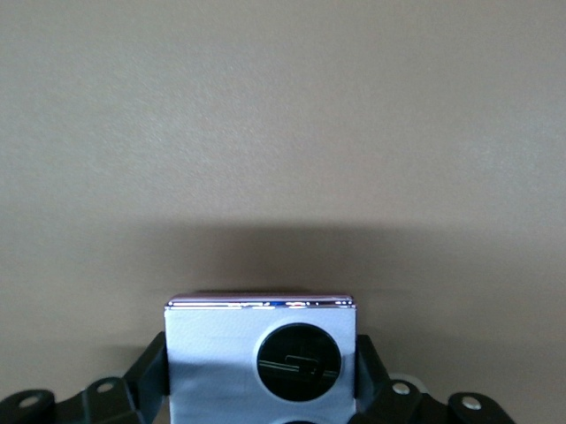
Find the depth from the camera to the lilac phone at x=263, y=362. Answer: 0.127 m
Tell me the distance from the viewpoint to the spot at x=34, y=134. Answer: 0.144 m
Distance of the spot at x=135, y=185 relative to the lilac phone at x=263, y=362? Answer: 0.091 m
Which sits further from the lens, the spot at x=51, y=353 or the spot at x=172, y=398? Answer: the spot at x=51, y=353
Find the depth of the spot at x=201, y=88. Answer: 0.148 m
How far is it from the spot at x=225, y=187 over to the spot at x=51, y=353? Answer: 0.107 m
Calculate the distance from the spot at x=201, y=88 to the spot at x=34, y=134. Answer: 0.073 m
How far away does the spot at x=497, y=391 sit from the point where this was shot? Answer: 0.167 m
